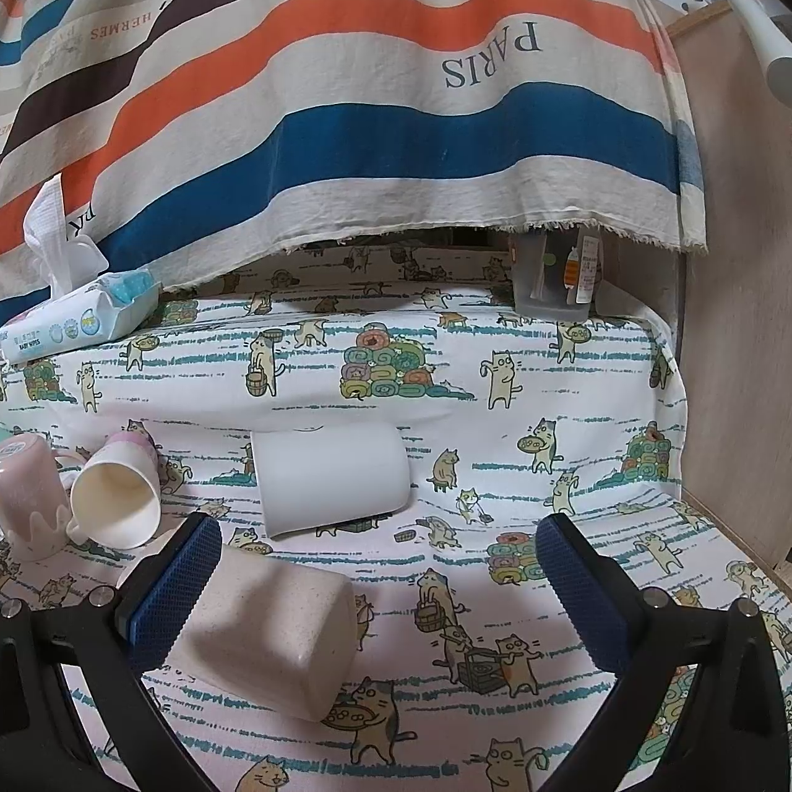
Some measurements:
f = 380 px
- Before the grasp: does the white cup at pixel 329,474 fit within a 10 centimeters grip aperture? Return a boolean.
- True
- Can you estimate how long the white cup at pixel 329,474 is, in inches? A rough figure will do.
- About 4 inches
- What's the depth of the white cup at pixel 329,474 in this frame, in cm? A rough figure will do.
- About 26 centimeters
